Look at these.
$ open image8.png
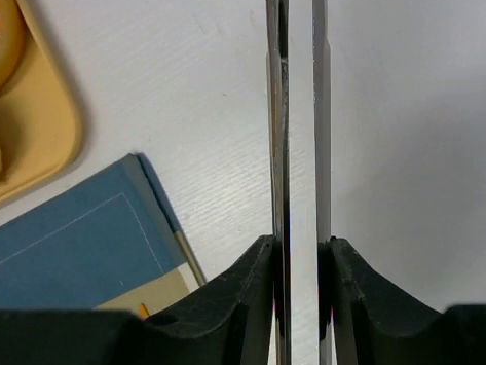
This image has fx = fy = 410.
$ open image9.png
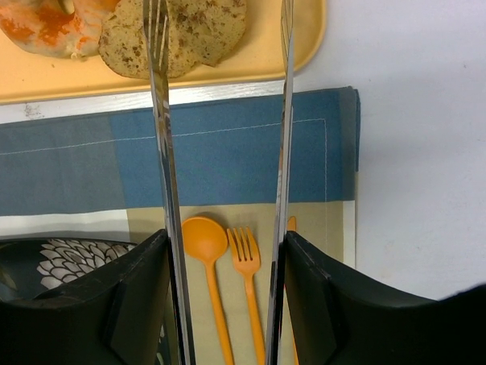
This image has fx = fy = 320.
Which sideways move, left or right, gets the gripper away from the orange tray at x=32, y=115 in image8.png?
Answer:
right
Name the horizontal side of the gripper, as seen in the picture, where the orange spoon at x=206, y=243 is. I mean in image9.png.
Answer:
left
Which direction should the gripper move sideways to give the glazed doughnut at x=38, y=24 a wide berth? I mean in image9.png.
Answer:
right
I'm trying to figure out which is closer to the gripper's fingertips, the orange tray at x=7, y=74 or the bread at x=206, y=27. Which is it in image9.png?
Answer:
bread
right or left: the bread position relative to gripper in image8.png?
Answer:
left
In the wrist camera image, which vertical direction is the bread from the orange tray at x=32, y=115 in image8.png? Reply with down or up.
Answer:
up
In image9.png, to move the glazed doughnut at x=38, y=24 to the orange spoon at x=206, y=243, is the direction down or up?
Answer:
down
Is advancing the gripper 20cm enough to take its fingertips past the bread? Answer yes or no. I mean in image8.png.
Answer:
yes
